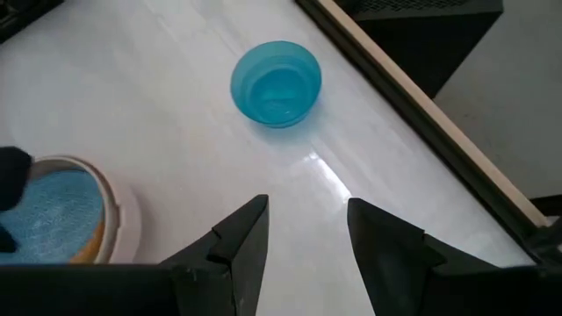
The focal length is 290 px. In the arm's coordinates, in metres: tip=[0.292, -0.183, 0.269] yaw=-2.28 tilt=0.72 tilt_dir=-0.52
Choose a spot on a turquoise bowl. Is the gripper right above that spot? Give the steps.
Turquoise bowl: at (277, 83)
Where the gripper would land: (324, 244)
Offset right in the image ≈ -0.057 m
Offset up in the image ≈ 0.221 m
Image right, in the arm's axes = (cos(yaw), sin(yaw)) = (cos(-2.28), sin(-2.28)) = (-0.651, -0.759)
Image up, in the arm's axes = (-sin(yaw), cos(yaw)) = (0.759, -0.651)
Move = offset right * image right + offset up * image up = -0.057 * (-0.651, -0.759) + 0.221 * (0.759, -0.651) = (0.205, -0.101) m
New position = tip + move = (0.292, -0.183) + (0.205, -0.101) = (0.497, -0.284) m
Distance to move = sqrt(0.205^2 + (-0.101)^2) = 0.229 m
Lined up (within 0.02 m)? 0.229 >= 0.02, so no
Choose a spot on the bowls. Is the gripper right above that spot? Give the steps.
Bowls: at (89, 248)
Where the gripper would land: (324, 244)
Offset right in the image ≈ -0.238 m
Offset up in the image ≈ -0.009 m
Image right, in the arm's axes = (cos(yaw), sin(yaw)) = (cos(-2.28), sin(-2.28)) = (-0.651, -0.759)
Image up, in the arm's axes = (-sin(yaw), cos(yaw)) = (0.759, -0.651)
Move = offset right * image right + offset up * image up = -0.238 * (-0.651, -0.759) + (-0.009) * (0.759, -0.651) = (0.148, 0.187) m
New position = tip + move = (0.292, -0.183) + (0.148, 0.187) = (0.440, 0.004) m
Distance to move = sqrt(0.148^2 + 0.187^2) = 0.238 m
Lined up (within 0.02 m)? 0.238 >= 0.02, so no
